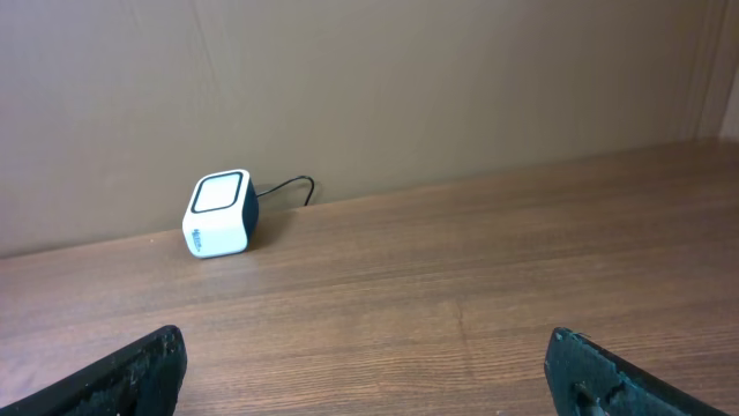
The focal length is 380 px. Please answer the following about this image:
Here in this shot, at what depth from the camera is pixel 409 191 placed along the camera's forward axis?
0.623m

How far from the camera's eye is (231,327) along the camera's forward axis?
0.397 metres

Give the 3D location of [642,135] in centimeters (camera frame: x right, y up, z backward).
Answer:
(44.7, 11.5, -60.0)

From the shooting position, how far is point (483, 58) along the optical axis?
0.552 meters

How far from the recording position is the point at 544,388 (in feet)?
0.885

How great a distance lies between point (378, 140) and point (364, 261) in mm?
229

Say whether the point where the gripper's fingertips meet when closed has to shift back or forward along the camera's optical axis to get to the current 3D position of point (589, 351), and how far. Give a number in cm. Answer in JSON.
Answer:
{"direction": "back", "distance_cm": 1.7}

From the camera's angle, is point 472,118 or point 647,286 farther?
point 472,118

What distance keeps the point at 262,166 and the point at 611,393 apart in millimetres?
613

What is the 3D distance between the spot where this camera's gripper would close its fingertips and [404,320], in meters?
0.276

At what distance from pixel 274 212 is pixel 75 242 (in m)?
0.391

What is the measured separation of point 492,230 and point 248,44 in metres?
0.433

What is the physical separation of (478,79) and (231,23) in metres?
0.372

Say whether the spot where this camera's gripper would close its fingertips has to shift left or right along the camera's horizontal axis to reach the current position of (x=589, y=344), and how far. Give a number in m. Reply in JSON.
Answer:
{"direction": "right", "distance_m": 0.048}

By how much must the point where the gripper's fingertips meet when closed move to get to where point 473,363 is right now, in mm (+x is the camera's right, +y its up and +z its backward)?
(87, -92, -206)

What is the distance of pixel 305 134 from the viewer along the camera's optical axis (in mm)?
607

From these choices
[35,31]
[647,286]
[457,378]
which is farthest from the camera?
[35,31]

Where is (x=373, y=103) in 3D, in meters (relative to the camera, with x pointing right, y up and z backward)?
(0.012, 0.161, -0.584)

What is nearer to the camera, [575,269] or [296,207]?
[575,269]

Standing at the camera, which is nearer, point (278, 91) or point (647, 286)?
point (647, 286)

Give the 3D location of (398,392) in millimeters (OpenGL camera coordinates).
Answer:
(26, -144, -290)

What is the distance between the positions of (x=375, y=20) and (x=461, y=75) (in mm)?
150

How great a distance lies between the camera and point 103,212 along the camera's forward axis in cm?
67.4

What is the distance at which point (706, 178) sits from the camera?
0.488m

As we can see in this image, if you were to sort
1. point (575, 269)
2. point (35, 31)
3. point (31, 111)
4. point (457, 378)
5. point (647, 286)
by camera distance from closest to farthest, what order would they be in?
point (457, 378), point (647, 286), point (575, 269), point (35, 31), point (31, 111)

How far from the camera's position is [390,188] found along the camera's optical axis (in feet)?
2.124

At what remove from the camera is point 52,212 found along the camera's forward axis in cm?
67.5
